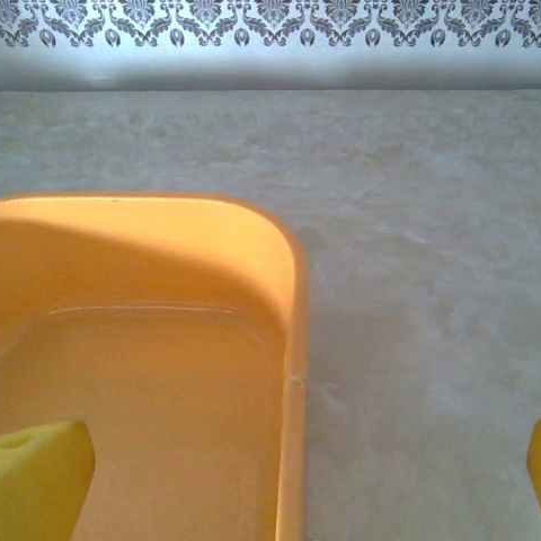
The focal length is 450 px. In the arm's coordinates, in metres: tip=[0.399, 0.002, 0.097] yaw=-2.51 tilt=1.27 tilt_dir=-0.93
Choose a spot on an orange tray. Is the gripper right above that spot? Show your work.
Orange tray: pixel (143, 316)
Going straight down, the gripper lands at: (314, 486)
Offset right in the picture ≈ -0.085 m
Offset up in the picture ≈ 0.103 m
Picture right, in the arm's axes = (cos(yaw), sin(yaw)) = (cos(-2.51), sin(-2.51)) = (-0.807, -0.590)
Picture up, in the arm's axes = (-sin(yaw), cos(yaw)) = (0.590, -0.807)
Move = offset right * picture right + offset up * picture up = -0.085 * (-0.807, -0.590) + 0.103 * (0.590, -0.807) = (0.129, -0.033) m
Goal = tip + move = (0.399, 0.002) + (0.129, -0.033) = (0.528, -0.031) m
Distance to move = sqrt(0.129^2 + (-0.033)^2) = 0.133 m
Lined up (within 0.02 m)? 0.133 >= 0.02, so no
